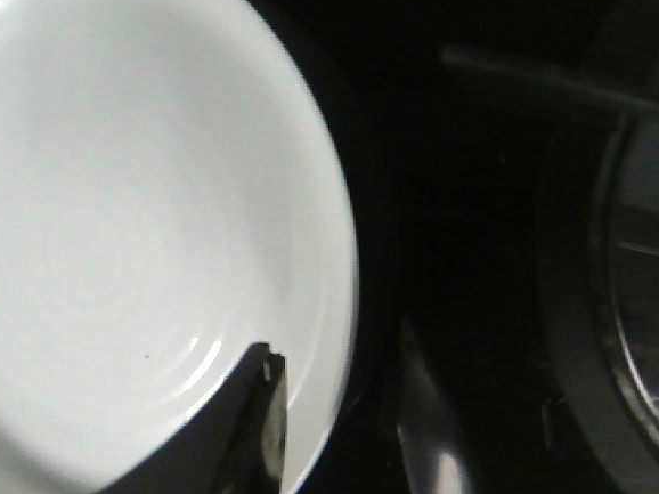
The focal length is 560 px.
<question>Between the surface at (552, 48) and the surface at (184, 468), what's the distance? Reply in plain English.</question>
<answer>Estimated: 12.3 centimetres.</answer>
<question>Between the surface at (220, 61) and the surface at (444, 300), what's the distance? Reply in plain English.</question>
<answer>Estimated: 8.9 centimetres.</answer>
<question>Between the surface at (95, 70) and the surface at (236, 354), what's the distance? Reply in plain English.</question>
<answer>Estimated: 9.5 centimetres.</answer>
